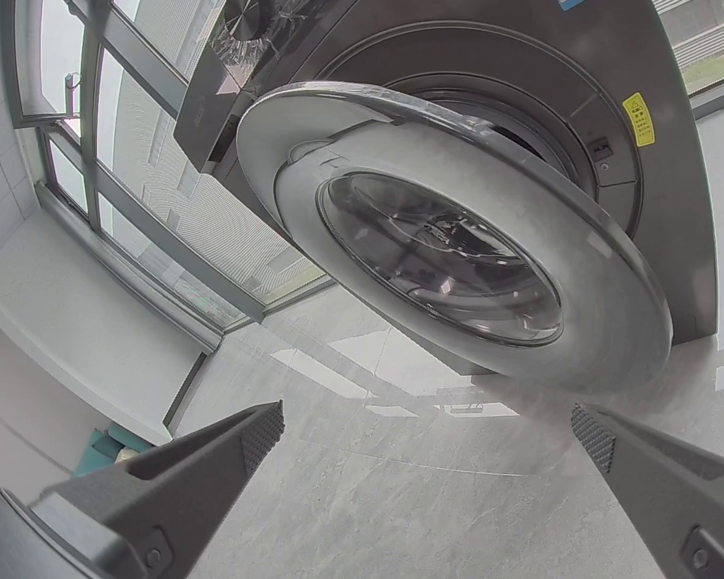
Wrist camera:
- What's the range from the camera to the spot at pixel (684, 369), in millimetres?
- Roughly 363 millimetres from the viewpoint.
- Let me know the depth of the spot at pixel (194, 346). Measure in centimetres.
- It's 345.4 centimetres away.
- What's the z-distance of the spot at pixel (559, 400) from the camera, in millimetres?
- I'd estimate 543 millimetres.
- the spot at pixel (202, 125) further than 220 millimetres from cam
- Yes
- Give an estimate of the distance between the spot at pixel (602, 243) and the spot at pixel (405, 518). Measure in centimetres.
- It comes to 78.8 centimetres.
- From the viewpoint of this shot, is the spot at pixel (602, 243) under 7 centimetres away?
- No
